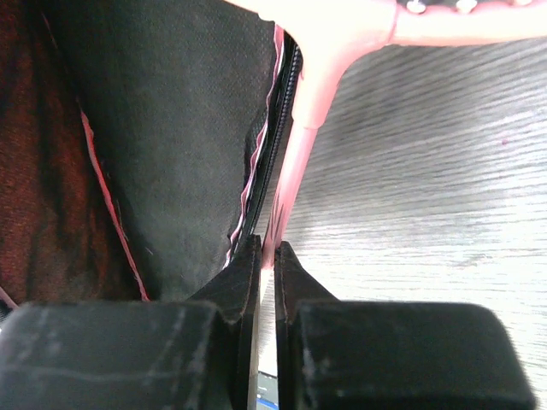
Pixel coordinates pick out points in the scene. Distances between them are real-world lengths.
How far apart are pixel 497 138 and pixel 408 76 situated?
0.112ft

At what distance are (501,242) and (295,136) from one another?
86 mm

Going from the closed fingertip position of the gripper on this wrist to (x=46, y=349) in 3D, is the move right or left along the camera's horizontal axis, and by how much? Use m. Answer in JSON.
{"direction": "left", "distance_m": 0.019}

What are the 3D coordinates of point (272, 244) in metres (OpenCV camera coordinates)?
(-0.001, 0.017, 0.143)

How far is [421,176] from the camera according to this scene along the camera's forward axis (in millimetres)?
126

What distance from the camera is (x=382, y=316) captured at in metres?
0.033

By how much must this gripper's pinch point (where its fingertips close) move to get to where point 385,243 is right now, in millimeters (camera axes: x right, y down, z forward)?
(54, 0, 4)

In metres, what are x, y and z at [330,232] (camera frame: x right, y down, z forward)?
(0.028, 0.014, 0.170)

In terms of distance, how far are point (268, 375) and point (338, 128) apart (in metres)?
0.280

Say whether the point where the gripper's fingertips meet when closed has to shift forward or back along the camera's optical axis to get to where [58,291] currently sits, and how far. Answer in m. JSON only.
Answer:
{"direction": "forward", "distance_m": 0.031}

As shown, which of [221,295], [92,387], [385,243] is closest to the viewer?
[92,387]

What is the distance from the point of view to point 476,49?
0.094 meters

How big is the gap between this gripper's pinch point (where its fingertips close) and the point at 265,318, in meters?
0.134

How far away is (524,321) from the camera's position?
13.6 cm

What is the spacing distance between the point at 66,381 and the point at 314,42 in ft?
0.311

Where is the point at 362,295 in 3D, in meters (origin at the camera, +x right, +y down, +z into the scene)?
(0.048, 0.050, 0.184)

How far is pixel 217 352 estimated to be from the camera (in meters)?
0.049

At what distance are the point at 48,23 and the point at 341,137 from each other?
0.143m

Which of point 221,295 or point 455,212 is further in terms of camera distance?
point 455,212

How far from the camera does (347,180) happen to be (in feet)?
0.478

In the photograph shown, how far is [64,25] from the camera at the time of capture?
148mm

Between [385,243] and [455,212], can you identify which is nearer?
[455,212]

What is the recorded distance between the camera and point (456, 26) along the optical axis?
89 millimetres

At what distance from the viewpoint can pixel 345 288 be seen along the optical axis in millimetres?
189

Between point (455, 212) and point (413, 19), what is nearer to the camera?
point (413, 19)

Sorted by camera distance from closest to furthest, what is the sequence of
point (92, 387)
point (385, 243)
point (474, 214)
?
1. point (92, 387)
2. point (474, 214)
3. point (385, 243)

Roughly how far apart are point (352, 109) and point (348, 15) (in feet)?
0.132
